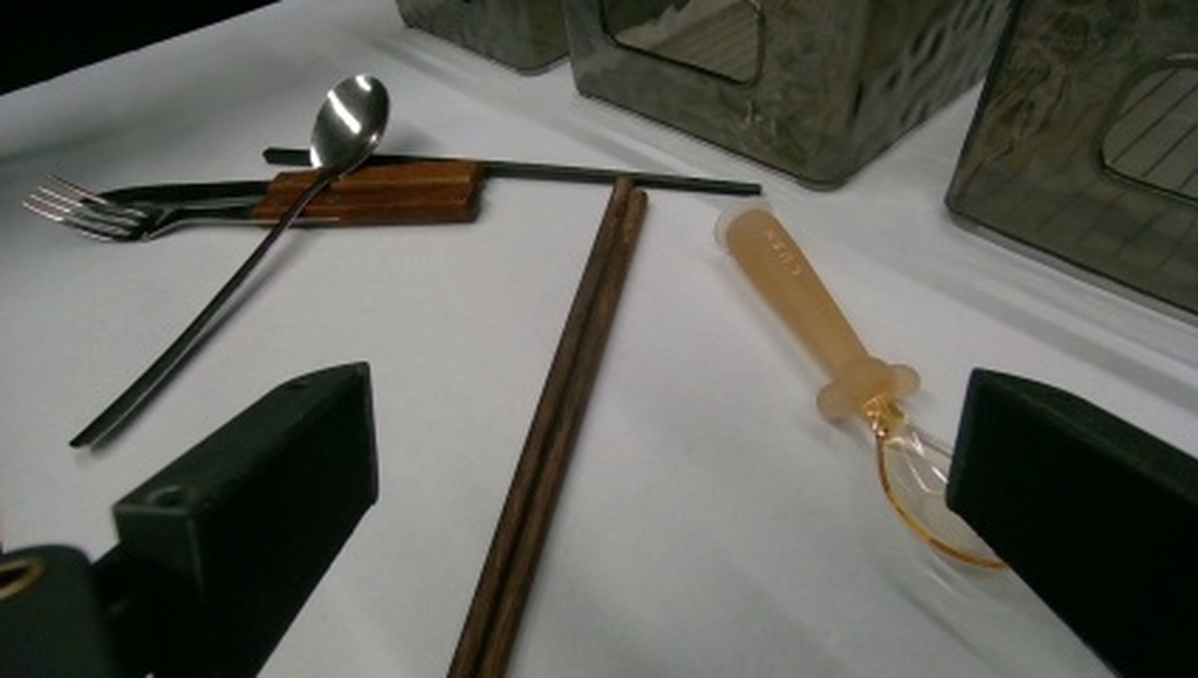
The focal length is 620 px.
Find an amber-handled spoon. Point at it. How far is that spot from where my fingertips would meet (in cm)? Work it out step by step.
Where the fingertips would meet: pixel (647, 375), depth: about 11.2 cm
Amber-handled spoon: pixel (866, 388), depth: about 15.4 cm
Ahead = object depth - fingertip depth = 15.4 - 11.2 = 4.2 cm
Right of the fingertips: about 5.8 cm
Down from the fingertips: about 0.6 cm
Straight-line distance = sqrt(ahead^2 + right^2 + down^2) = sqrt(4.2^2 + 5.8^2 + 0.6^2) = 7.2 cm
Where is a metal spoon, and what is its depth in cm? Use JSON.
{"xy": [351, 120], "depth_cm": 26.4}
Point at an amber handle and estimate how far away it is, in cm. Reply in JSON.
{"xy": [416, 190], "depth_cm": 24.6}
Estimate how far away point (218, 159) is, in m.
0.314
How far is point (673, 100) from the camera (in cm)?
25.3
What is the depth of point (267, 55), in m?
0.412
